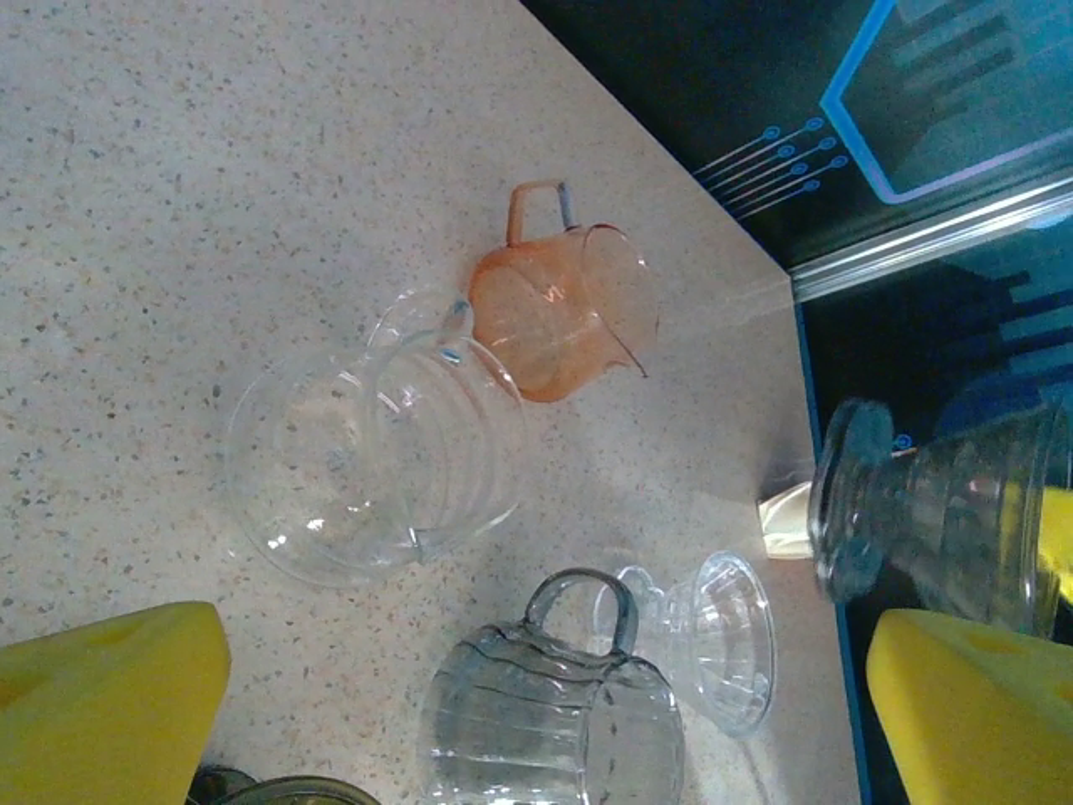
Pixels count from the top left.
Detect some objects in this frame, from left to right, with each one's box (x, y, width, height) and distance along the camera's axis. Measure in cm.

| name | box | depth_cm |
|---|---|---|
| clear footed glass | [225, 293, 303, 294] | 31.1 |
| gray glass mug | [419, 569, 265, 236] | 26.7 |
| orange glass pitcher | [469, 179, 190, 223] | 37.6 |
| clear footed glass | [594, 552, 182, 186] | 43.0 |

